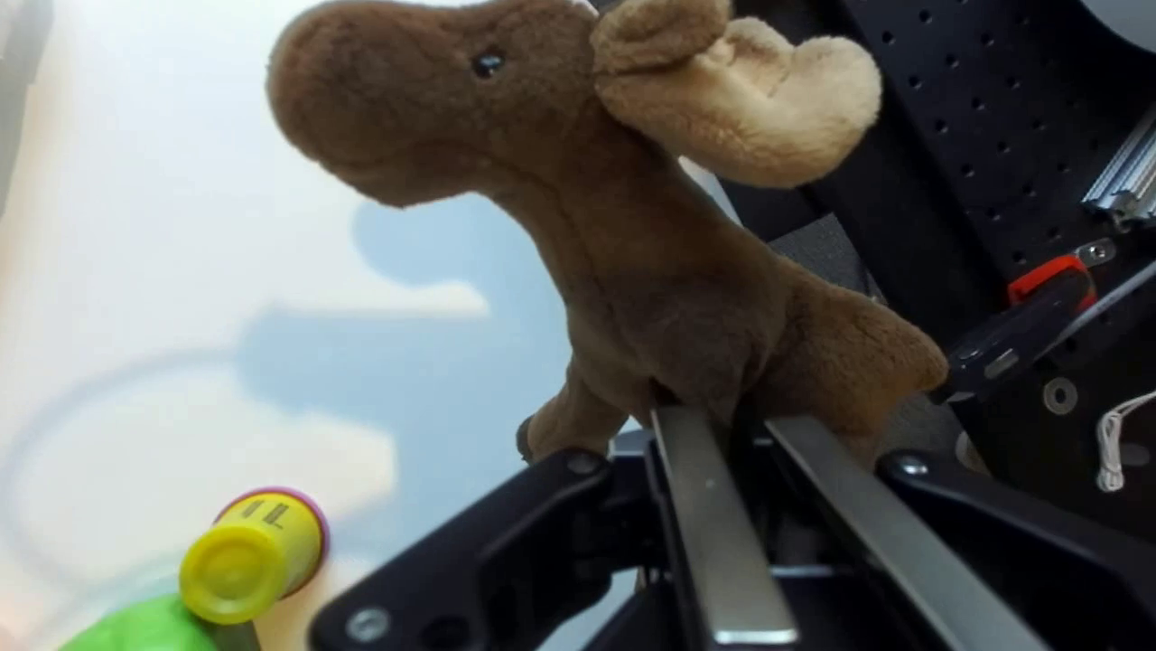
### If the gripper picked up the brown plush animal at (531, 102), would it bring it closer to the camera or farther from the camera to place it at the yellow cup at (255, 559)?
Farther

### Quick check: is the yellow cup at (255, 559) less than 9.3 centimetres wide? True or false?
True

### Getting the brown plush animal at (531, 102) to the yellow cup at (255, 559) means moving it which way on screen, right or left?
Left

